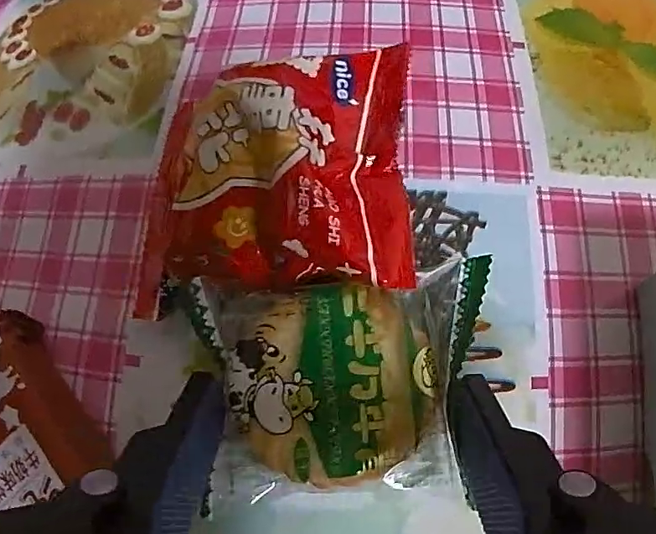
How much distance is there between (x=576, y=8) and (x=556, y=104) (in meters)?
0.060

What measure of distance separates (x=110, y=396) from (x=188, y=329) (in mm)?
33

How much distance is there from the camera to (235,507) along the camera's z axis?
0.424ft

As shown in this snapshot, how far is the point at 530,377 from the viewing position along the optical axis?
13.5cm

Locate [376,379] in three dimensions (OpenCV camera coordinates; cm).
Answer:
(1.1, 2.6, 11.6)

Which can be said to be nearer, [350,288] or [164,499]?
[164,499]

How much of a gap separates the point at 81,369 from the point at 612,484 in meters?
0.163

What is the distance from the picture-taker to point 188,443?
3.63 inches

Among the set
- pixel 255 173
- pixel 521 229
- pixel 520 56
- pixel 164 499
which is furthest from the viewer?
pixel 520 56

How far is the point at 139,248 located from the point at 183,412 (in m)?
0.075

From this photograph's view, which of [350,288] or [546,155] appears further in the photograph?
[546,155]

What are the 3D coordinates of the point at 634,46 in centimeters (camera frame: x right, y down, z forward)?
(12.9, -9.1, 17.4)

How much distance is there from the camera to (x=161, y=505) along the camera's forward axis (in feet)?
0.246

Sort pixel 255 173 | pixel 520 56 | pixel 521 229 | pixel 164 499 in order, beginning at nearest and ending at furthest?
pixel 164 499 < pixel 255 173 < pixel 521 229 < pixel 520 56

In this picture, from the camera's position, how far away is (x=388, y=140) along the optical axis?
12.1 cm

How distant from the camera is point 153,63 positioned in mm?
185

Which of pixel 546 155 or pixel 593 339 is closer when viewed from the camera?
pixel 593 339

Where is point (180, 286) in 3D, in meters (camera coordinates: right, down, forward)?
(-0.039, 0.005, 0.132)

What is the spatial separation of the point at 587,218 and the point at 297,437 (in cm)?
11.1

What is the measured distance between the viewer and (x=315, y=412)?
0.115 metres

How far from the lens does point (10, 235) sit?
16.4 cm

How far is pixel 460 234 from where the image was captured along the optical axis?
0.496 ft

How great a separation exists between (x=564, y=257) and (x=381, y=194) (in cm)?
6.8
